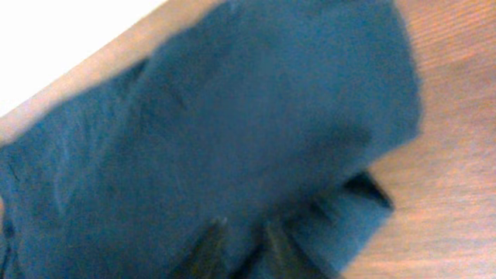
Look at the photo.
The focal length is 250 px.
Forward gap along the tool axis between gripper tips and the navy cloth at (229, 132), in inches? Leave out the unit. 3.8
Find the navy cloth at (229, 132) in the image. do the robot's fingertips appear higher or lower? lower
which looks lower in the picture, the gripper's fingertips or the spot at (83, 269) the spot at (83, 269)
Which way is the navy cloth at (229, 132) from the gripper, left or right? left
